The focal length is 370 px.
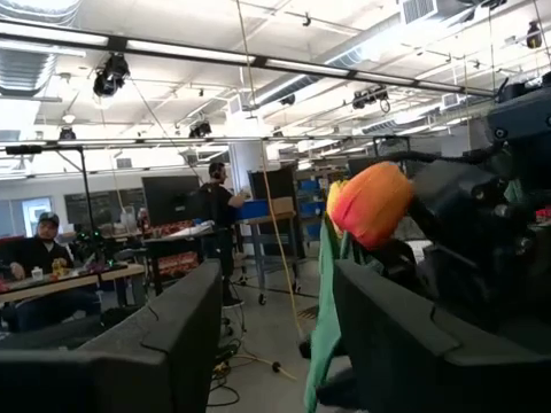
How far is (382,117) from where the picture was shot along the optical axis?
5584mm

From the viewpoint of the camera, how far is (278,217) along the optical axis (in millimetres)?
4454

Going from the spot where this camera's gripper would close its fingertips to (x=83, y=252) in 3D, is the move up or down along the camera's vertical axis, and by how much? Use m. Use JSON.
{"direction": "down", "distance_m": 0.345}

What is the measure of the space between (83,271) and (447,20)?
388.9 cm

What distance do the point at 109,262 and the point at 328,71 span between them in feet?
9.517

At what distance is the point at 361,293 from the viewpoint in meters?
0.087

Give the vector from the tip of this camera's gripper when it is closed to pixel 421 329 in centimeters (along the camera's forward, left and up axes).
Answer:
(-4.3, -2.5, -0.2)

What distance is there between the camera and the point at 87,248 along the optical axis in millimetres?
2794

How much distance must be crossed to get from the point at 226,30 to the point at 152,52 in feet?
4.257

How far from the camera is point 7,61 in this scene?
122.26 inches

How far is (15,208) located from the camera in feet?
14.520

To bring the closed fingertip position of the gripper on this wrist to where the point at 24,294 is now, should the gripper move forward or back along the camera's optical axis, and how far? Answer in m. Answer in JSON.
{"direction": "forward", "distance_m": 1.983}

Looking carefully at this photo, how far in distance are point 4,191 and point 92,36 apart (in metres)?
3.210

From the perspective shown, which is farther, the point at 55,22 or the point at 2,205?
the point at 2,205

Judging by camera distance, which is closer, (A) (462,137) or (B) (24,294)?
(B) (24,294)

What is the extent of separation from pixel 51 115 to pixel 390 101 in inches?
187.53

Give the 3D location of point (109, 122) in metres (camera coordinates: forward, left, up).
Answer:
(5.316, 2.460, 1.249)

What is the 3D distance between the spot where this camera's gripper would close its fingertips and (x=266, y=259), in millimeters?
4696

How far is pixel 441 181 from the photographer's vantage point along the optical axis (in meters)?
0.206

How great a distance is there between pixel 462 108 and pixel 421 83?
3.099 feet

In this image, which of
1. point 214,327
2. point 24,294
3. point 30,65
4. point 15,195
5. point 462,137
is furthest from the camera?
point 462,137

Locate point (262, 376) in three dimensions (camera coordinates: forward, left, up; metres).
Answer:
(2.446, 0.092, -1.130)

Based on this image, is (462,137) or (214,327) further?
(462,137)

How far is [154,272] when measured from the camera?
3.177m

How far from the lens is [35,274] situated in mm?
2450

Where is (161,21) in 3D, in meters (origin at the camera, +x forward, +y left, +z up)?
(3.281, 1.036, 1.674)

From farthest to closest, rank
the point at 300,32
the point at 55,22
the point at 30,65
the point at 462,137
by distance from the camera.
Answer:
the point at 462,137 > the point at 300,32 > the point at 30,65 > the point at 55,22
